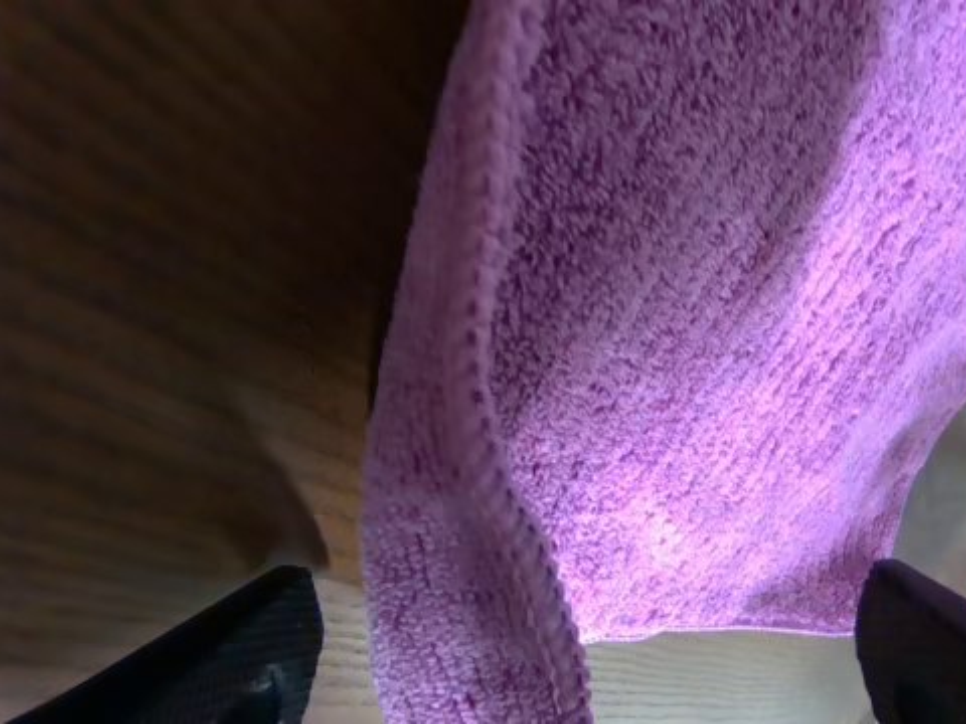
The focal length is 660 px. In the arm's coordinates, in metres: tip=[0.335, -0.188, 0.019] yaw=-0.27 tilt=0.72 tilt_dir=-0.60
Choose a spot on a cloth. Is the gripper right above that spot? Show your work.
Cloth: at (769, 200)
Going straight down, the gripper lands at: (465, 478)
Offset right in the picture ~ 0.071 m
Offset up in the picture ~ 0.032 m
Picture right, in the arm's axes = (cos(yaw), sin(yaw)) = (cos(-0.27), sin(-0.27)) = (0.964, -0.267)
Picture up, in the arm's axes = (-sin(yaw), cos(yaw)) = (0.267, 0.964)
Move = offset right * picture right + offset up * picture up = 0.071 * (0.964, -0.267) + 0.032 * (0.267, 0.964) = (0.077, 0.012) m
New position = tip + move = (0.335, -0.188) + (0.077, 0.012) = (0.412, -0.176) m
Length of the move = sqrt(0.077**2 + 0.012**2) = 0.078 m
Lined up (within 0.02 m)? 0.078 >= 0.02, so no
